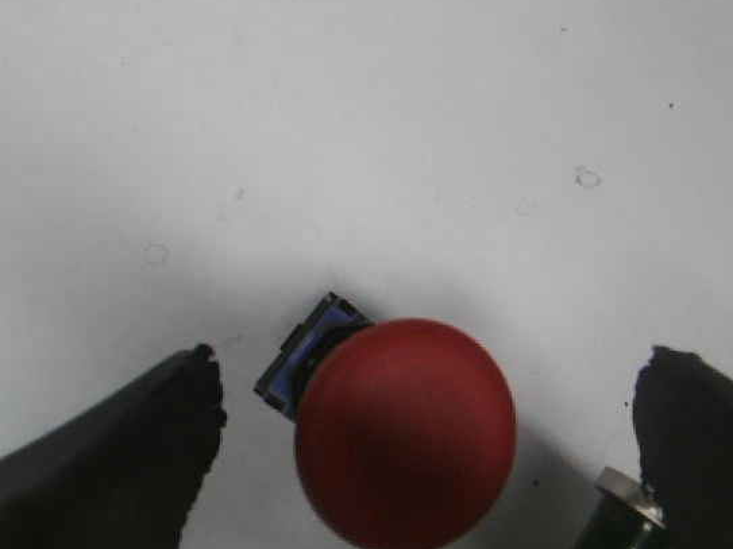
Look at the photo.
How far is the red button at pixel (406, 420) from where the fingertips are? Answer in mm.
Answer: Something like 6 mm.
